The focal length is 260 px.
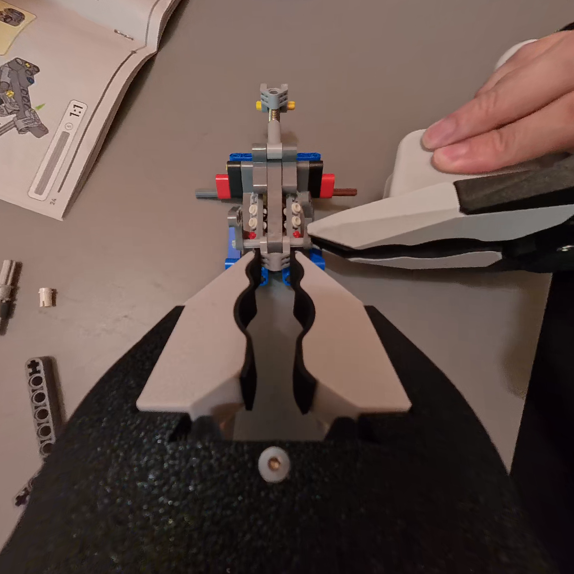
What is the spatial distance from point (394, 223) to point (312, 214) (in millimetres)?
51

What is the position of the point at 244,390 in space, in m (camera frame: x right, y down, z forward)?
(-0.012, 0.028, 0.071)

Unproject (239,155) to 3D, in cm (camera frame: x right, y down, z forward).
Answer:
(-2.9, -7.8, 15.4)

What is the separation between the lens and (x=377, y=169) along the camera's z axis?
207mm

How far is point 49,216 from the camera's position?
0.476ft

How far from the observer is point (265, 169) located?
0.474ft

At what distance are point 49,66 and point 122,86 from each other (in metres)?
0.041

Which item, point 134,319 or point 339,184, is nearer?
point 134,319

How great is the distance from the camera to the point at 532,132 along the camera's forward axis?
0.101 metres

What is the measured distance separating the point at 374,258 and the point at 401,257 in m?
0.014

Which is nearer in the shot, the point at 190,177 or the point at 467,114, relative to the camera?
the point at 467,114

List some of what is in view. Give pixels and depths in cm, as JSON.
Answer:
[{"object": "small brick model", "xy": [274, 186], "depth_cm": 14.3}, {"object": "dark holed beam", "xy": [41, 404], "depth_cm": 12.5}, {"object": "open instruction booklet", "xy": [64, 70], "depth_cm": 15.1}, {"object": "small tan pin", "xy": [47, 297], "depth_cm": 13.5}, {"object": "grey table", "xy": [371, 53], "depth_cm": 22.6}]

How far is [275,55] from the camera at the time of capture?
20.2 cm

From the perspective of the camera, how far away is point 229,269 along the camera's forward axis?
0.118m

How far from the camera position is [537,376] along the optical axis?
0.211 meters

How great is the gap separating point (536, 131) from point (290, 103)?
0.410ft

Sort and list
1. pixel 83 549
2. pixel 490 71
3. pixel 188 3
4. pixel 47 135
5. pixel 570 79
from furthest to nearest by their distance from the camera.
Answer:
pixel 490 71, pixel 188 3, pixel 47 135, pixel 570 79, pixel 83 549

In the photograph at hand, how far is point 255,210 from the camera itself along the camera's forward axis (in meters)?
0.145
